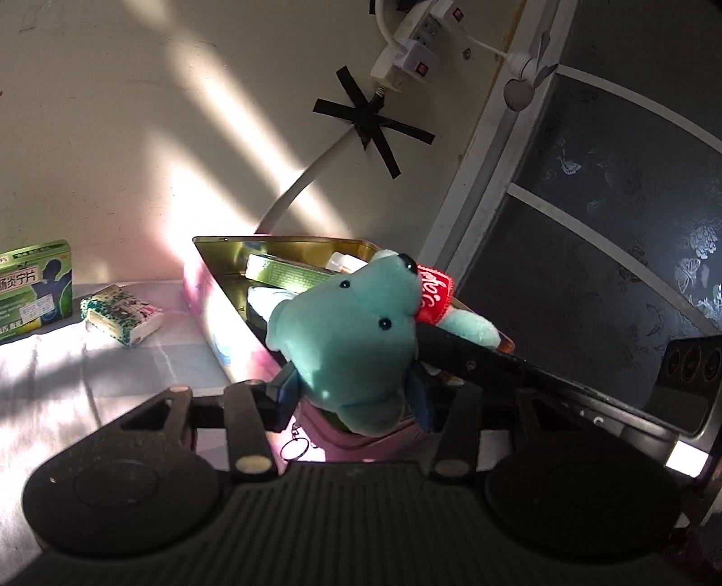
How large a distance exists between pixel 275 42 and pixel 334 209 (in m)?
0.254

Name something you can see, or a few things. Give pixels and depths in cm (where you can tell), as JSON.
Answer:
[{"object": "gold-lined tin box", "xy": [289, 241], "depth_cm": 45.9}, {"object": "key ring", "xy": [295, 448]}, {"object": "green medicine box", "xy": [34, 288]}, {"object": "tissue pack", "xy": [122, 318], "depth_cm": 25.6}, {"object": "teal plush bear", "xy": [347, 329], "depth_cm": 12.9}]

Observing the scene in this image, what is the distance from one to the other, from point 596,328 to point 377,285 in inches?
20.63

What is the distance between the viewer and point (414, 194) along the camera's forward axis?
1.857 ft

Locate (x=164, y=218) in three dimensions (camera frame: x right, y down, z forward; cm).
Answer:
(-21.5, -8.2, 34.0)

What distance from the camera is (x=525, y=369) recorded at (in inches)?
4.62

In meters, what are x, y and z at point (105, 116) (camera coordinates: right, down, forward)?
(-0.244, -0.172, 0.233)

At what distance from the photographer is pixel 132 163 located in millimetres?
282

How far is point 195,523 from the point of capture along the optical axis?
0.042 m

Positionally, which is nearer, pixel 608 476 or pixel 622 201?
pixel 608 476

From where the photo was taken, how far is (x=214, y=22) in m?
0.239

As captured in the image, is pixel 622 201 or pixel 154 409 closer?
pixel 154 409

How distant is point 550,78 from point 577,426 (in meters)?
0.666

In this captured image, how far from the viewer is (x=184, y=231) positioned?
0.364 m

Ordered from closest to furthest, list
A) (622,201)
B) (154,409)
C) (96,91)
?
1. (154,409)
2. (96,91)
3. (622,201)

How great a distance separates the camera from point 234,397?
0.090 m

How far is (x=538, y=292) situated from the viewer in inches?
21.47

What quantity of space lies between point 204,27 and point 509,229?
1.907 ft
